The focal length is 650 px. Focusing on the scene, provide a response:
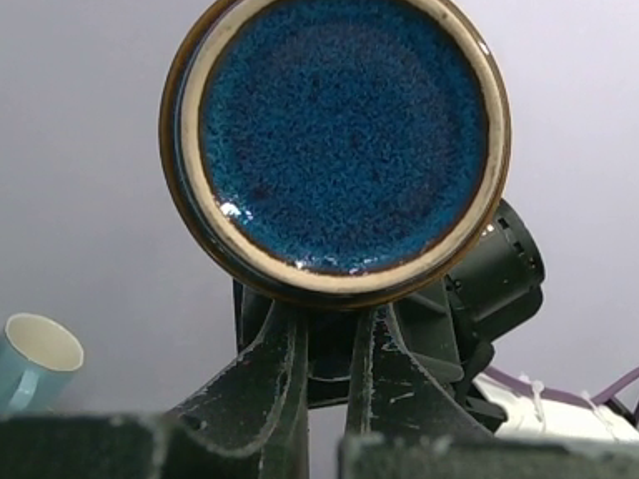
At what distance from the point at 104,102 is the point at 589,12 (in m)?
0.570

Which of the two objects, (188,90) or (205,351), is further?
(205,351)

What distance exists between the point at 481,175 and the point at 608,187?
707 millimetres

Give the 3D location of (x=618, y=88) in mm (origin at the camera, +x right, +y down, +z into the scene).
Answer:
(345, -174, 723)

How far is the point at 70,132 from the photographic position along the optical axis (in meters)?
0.783

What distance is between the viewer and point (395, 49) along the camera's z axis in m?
0.106

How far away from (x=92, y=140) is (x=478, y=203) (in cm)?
74.3

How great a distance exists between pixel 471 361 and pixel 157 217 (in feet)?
1.719

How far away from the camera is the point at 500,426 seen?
36.3 centimetres

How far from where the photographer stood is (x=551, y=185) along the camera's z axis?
745mm

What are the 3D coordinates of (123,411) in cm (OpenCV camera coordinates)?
(-23.7, 21.0, 81.6)

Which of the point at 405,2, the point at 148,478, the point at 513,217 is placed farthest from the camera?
the point at 513,217

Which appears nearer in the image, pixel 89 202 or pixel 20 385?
pixel 20 385

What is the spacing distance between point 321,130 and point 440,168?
2.1 cm

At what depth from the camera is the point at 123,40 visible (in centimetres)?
76.4

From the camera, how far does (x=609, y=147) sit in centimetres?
73.3

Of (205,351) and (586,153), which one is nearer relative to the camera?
(586,153)

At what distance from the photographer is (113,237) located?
0.792m

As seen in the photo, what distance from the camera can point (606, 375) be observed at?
2.513 feet

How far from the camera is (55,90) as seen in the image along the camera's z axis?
30.70 inches

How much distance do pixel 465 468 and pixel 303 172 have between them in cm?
7.9

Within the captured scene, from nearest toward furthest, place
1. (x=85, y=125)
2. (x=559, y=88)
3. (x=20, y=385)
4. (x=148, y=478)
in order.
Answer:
(x=148, y=478) < (x=20, y=385) < (x=559, y=88) < (x=85, y=125)

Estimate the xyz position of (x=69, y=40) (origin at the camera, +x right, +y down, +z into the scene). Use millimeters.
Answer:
(-289, -231, 771)
